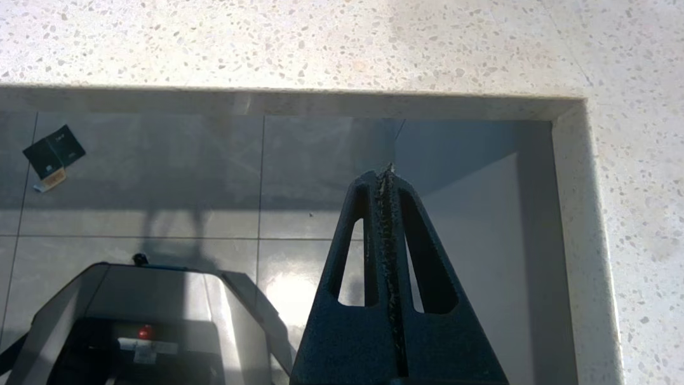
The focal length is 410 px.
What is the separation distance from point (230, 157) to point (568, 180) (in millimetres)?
943

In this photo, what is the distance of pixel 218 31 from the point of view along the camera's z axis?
24.3cm

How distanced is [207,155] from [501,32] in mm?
954

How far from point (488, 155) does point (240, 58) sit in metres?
0.304

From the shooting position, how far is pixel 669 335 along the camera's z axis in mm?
219

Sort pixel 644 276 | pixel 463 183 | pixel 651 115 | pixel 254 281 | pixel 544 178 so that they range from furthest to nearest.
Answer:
1. pixel 254 281
2. pixel 463 183
3. pixel 544 178
4. pixel 651 115
5. pixel 644 276

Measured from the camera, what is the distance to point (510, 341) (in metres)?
0.390

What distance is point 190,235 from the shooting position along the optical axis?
103.6 cm

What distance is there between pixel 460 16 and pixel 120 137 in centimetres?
106.7

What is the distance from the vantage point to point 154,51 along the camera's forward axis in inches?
9.40

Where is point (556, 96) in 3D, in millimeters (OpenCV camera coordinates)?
(128, -57, 246)

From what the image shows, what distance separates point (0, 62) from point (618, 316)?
1.220 ft

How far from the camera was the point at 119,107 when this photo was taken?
253mm

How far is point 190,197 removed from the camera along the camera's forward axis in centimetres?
105.9

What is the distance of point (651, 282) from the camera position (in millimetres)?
225

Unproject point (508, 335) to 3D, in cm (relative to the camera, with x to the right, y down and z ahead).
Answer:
(16.1, 13.8, 39.3)

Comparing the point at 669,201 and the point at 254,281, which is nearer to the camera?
the point at 669,201

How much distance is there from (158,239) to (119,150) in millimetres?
267

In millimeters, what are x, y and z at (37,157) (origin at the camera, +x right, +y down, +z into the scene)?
(-792, -90, 1061)

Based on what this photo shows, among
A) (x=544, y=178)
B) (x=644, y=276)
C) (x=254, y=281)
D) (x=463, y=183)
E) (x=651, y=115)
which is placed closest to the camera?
(x=644, y=276)

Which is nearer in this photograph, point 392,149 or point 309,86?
point 309,86

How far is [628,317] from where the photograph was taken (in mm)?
220

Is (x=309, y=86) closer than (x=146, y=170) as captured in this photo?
Yes
